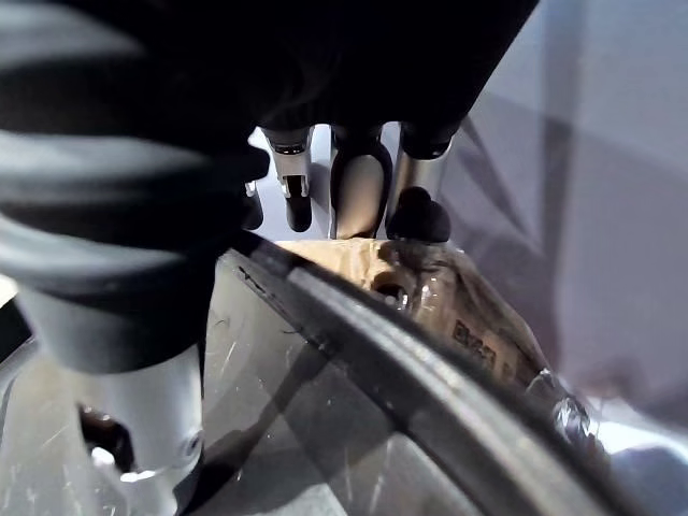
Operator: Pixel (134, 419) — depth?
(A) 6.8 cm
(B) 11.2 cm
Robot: (A)
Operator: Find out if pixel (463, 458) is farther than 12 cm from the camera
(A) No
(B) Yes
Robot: (A)
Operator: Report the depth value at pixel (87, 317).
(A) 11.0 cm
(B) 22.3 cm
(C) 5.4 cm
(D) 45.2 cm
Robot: (C)
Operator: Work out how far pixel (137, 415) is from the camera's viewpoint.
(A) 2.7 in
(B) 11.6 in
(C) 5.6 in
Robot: (A)
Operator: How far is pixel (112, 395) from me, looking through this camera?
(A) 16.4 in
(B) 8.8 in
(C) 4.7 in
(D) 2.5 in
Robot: (D)
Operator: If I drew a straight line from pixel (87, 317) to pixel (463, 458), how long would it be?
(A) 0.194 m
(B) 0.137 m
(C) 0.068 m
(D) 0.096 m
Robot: (C)
